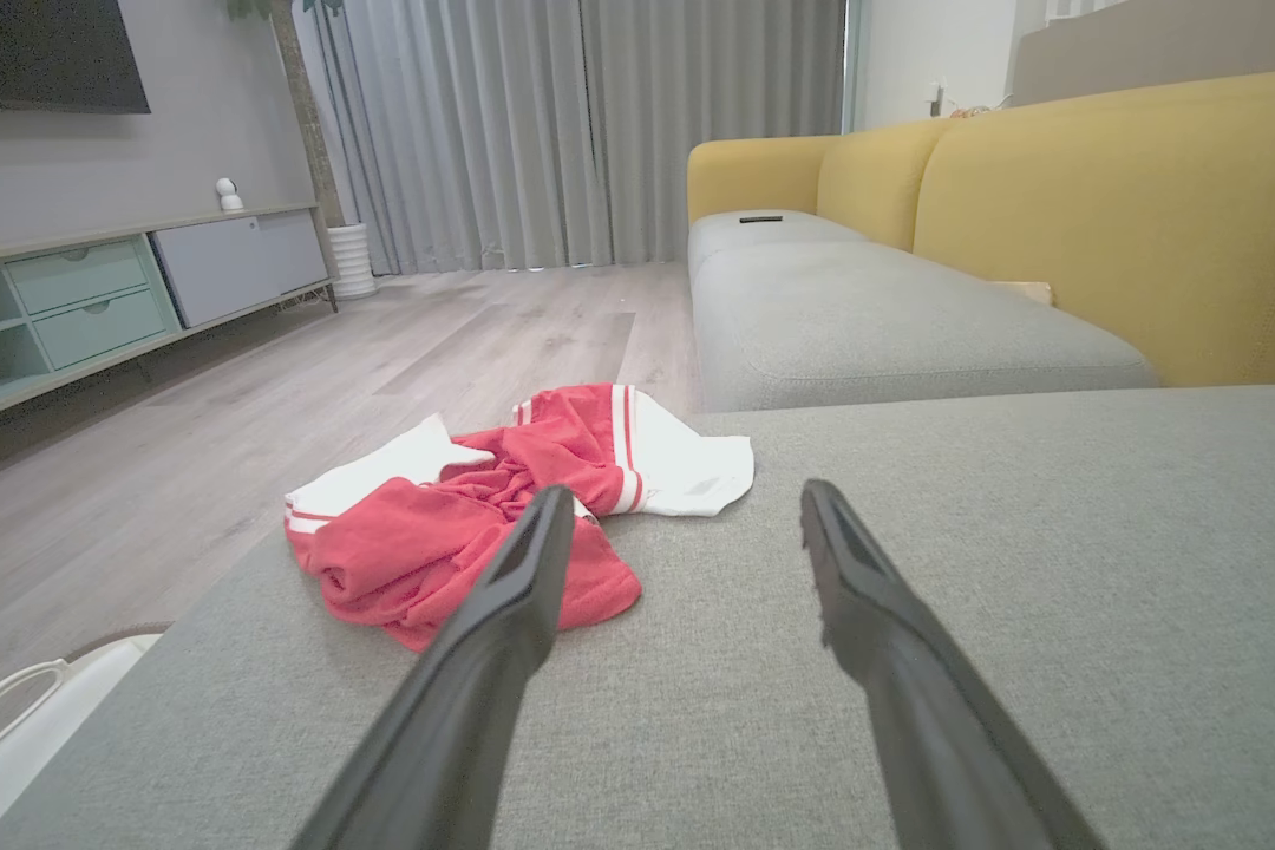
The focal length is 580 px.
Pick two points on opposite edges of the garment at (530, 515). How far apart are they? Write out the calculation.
Physical span ≈ 26.4 cm
Endpoints: (302, 567), (752, 466)
Span in the image = √((752 - 302)² + (567 - 466)²) = 461 px
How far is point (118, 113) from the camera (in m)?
1.945
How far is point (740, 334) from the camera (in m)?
0.897
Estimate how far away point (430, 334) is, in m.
2.367
